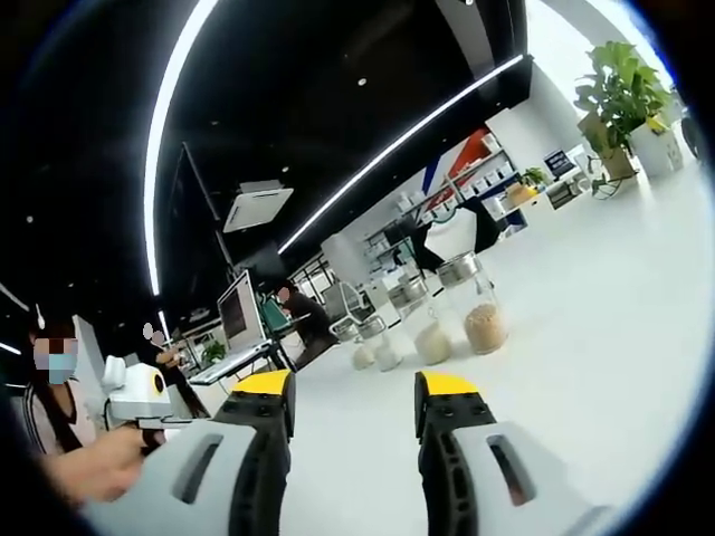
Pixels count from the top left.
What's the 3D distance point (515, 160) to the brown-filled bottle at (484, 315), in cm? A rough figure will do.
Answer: 505
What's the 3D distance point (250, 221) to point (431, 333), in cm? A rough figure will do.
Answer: 363
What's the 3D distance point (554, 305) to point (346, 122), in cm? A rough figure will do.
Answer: 349
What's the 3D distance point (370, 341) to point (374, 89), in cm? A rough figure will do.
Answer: 331
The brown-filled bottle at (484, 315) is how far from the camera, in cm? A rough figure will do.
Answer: 24
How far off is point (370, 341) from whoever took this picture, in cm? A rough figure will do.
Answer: 37
